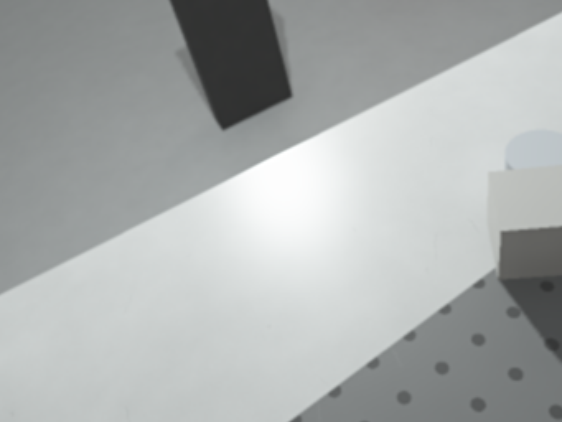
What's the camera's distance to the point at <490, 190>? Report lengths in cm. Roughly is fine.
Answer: 26cm
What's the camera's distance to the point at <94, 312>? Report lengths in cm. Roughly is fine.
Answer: 30cm
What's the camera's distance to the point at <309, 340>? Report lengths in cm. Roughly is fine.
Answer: 27cm
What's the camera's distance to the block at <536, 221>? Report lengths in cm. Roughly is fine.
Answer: 24cm
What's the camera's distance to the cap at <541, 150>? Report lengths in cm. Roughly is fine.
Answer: 28cm
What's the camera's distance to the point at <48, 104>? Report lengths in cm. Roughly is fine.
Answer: 210cm
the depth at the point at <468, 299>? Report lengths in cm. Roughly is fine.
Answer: 26cm
